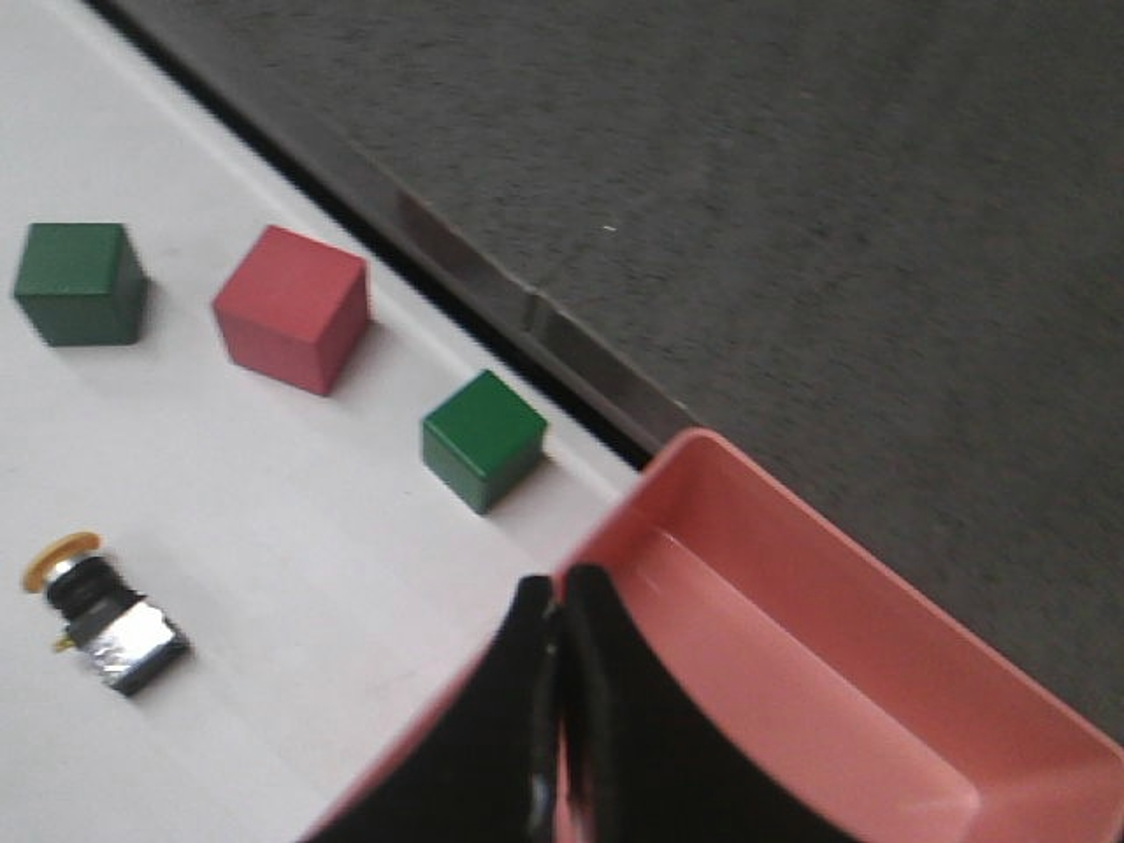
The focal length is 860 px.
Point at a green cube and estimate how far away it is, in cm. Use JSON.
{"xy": [482, 439], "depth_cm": 44.5}
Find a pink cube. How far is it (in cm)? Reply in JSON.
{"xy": [290, 308], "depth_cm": 45.6}
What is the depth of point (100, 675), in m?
0.395
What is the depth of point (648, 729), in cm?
7.6
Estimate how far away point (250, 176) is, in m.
0.567
